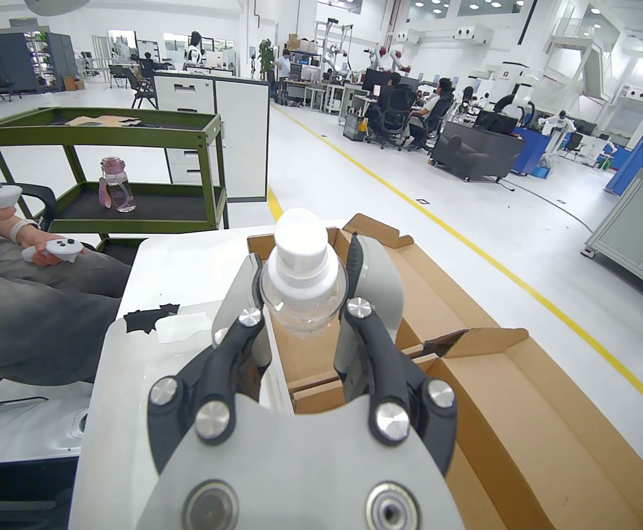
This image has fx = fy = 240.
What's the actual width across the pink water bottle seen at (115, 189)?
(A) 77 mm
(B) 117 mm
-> B
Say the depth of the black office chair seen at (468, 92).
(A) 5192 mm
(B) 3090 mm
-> B
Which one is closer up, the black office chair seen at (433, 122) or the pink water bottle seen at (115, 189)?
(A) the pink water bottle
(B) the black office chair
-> A
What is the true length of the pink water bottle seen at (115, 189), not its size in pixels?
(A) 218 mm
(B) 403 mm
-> A
